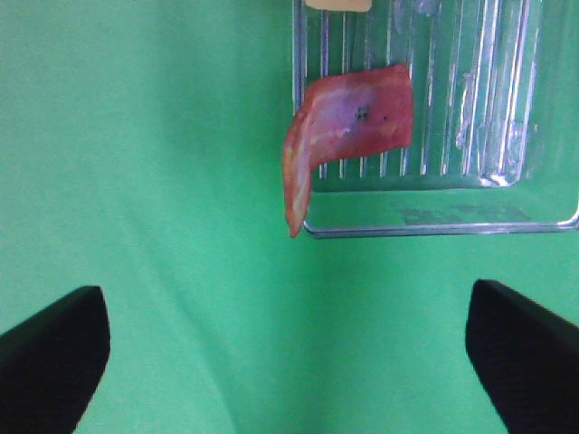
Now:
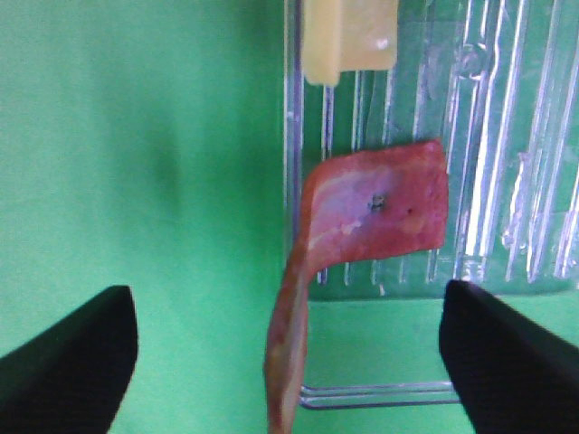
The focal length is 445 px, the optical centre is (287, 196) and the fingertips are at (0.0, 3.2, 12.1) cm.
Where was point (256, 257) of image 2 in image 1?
[274, 157]
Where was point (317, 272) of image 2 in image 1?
[319, 165]
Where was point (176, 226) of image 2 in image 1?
[217, 133]
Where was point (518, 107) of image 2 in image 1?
[462, 37]
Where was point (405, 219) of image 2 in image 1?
[382, 124]
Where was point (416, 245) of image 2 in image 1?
[391, 144]
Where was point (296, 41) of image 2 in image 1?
out of view
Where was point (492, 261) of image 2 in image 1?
[449, 160]
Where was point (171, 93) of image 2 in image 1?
[212, 33]
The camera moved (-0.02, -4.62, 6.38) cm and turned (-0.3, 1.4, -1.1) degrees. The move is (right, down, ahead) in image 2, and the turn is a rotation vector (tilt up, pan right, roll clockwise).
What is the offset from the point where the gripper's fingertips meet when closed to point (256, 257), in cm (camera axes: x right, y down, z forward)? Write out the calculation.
Match in image 1: (274, 157)
Lens distortion: small
Without the rotation = (274, 157) rotated by (0.3, -1.4, 1.1) degrees = (264, 154)
Parallax in y = 154 - 257 = -103 px
Pixels from centre = 154 - 196 = -42 px
Depth = (focal length · move down - pixels from centre · move ahead) / parallax = (445 · (-4.62) - (-42) · 6.38) / (-103) = (-2055.9 - (-267.96)) / (-103) = -1787.94 / (-103) = 17.4 cm
Right of the camera = (x - centre x) · depth / focal length = (256 - 287) · 17.4 / 445 = -1.2 cm
Down from the camera = (y - centre y) · depth / focal length = (257 - 196) · 17.4 / 445 = 2.4 cm
From the fingertips = (right, down, depth) - fingertips = (-1.2, 2.4, 17.4) - (0.0, 3.2, 12.1) = (-1.2, -0.8, 5.3) cm
Is that point where the fingertips would close? no
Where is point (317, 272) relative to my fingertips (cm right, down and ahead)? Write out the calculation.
Match in image 1: (319, 165)
Lens distortion: small
Without the rotation = (319, 165) rotated by (0.3, -1.4, 1.1) degrees = (309, 163)
Parallax in y = 163 - 272 = -109 px
Pixels from centre = 163 - 196 = -33 px
Depth = (focal length · move down - pixels from centre · move ahead) / parallax = (445 · (-4.62) - (-33) · 6.38) / (-109) = (-2055.9 - (-210.54)) / (-109) = -1845.36 / (-109) = 16.9 cm
Right of the camera = (x - centre x) · depth / focal length = (317 - 287) · 16.9 / 445 = 1.1 cm
Down from the camera = (y - centre y) · depth / focal length = (272 - 196) · 16.9 / 445 = 2.9 cm
From the fingertips = (right, down, depth) - fingertips = (1.1, 2.9, 16.9) - (0.0, 3.2, 12.1) = (1.1, -0.3, 4.8) cm
Is that point where the fingertips would close? no
